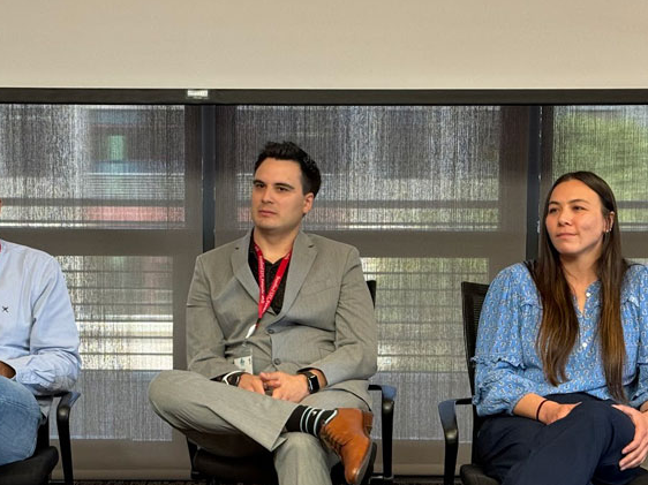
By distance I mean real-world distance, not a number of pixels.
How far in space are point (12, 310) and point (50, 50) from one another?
4.03 feet

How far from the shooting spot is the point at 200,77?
418 centimetres

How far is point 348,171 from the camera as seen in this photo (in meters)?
4.71

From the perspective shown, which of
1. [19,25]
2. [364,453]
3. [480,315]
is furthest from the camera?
[19,25]

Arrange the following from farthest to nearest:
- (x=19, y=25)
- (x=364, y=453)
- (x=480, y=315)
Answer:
1. (x=19, y=25)
2. (x=480, y=315)
3. (x=364, y=453)

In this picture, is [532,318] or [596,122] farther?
[596,122]

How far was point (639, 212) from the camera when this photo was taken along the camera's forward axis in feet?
15.5

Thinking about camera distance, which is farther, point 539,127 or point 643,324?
point 539,127

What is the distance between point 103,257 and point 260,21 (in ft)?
3.97

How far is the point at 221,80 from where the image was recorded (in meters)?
4.19

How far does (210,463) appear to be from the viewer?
3086 mm

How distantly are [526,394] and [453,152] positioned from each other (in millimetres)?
1762

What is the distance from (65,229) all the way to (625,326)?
95.3 inches

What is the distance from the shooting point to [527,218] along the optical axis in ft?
15.5

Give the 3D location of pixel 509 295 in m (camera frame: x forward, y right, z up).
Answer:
(3.25, 0.53, -0.15)

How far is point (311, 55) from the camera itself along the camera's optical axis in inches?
165

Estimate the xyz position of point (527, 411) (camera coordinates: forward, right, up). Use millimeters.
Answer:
(3097, 555, -463)

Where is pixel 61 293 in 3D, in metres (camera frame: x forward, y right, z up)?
(3.38, -0.79, -0.15)

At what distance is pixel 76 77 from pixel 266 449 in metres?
1.78

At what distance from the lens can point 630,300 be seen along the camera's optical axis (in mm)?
3227

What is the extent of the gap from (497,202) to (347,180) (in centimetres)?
62

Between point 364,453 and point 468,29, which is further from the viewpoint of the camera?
point 468,29

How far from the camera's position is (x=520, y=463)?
2.87 metres
